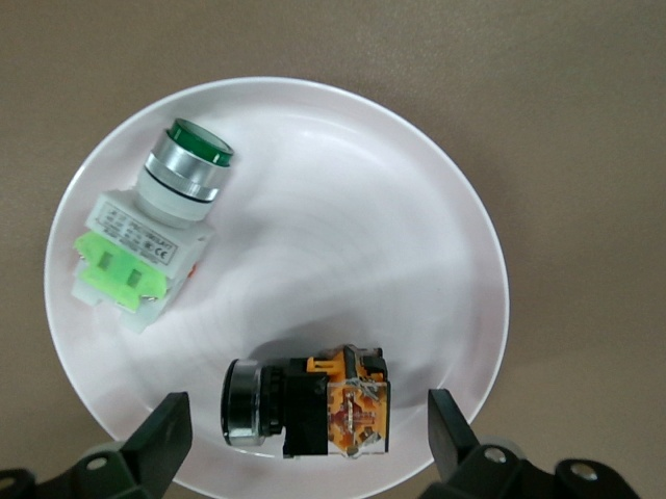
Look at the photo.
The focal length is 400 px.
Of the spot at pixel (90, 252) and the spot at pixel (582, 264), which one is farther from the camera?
The spot at pixel (582, 264).

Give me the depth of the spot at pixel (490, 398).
~7.4 in.

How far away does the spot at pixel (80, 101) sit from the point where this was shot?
~6.2 in.

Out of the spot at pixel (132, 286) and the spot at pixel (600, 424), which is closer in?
The spot at pixel (132, 286).

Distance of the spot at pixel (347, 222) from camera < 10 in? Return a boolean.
True

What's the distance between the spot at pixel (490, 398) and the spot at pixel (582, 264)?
~2.9 in.

